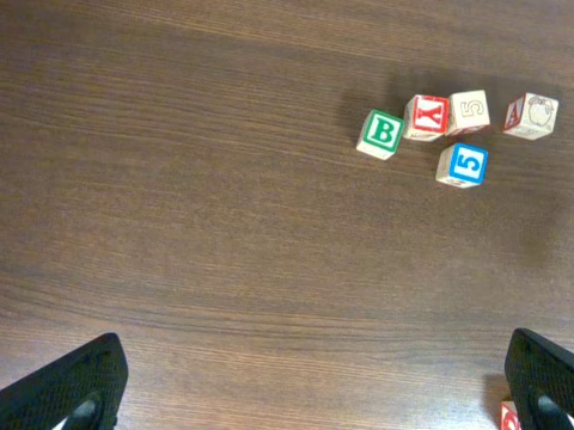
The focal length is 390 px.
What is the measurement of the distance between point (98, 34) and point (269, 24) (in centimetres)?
15.3

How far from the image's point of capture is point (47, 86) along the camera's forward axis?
1.179 feet

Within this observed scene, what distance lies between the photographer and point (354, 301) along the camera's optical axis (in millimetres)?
344

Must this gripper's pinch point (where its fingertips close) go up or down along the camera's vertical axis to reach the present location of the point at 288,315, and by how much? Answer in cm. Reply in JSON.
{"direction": "down", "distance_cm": 5.6}

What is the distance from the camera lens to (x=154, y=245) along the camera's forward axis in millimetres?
350

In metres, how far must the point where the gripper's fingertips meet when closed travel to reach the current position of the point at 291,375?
0.270

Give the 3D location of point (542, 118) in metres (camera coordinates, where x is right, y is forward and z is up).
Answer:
(0.221, 0.317, 0.083)

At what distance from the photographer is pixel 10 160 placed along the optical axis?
35.7 centimetres

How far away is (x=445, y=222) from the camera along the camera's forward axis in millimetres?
346

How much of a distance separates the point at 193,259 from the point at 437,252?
0.719 feet

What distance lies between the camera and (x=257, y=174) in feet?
1.154

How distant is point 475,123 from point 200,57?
25.0 centimetres

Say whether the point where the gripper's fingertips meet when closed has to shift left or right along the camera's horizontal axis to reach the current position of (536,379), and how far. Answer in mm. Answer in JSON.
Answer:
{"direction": "right", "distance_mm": 47}

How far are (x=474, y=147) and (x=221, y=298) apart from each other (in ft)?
0.831

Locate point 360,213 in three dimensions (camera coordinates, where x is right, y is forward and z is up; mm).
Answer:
(67, 348, 2)

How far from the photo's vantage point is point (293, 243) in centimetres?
34.8

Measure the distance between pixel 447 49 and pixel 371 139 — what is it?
0.128 meters

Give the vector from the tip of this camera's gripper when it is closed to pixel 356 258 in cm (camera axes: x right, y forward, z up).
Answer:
(5.6, 25.1, -0.5)

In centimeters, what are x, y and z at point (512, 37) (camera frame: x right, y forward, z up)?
(21.6, 35.3, 17.0)

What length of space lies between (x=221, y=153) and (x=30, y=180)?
0.549 ft

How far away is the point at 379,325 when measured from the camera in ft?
1.125

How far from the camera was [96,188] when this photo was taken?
1.161ft
